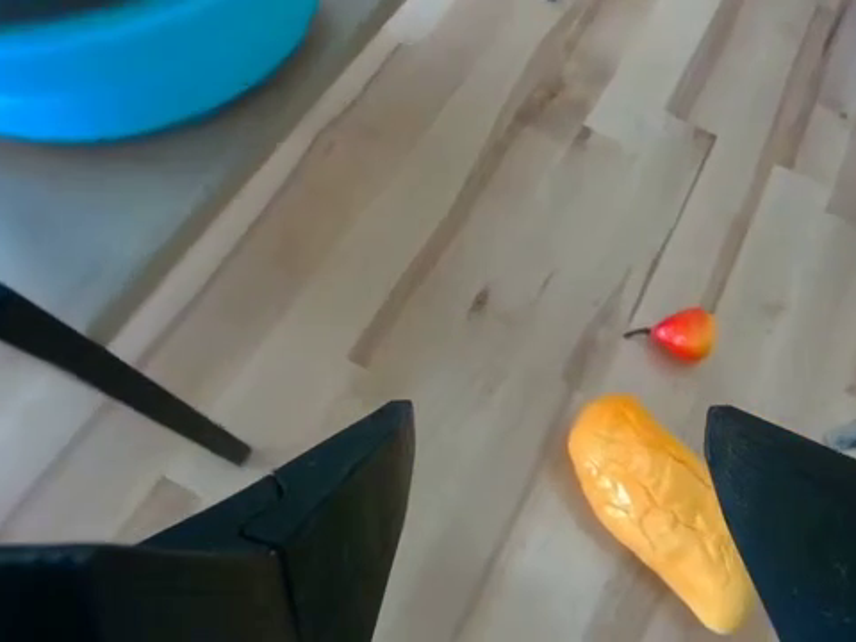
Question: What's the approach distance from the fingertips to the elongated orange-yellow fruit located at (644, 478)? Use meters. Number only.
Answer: 0.123

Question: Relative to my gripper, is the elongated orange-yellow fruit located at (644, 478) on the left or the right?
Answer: right

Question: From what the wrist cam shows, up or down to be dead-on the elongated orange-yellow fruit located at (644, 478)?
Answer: down

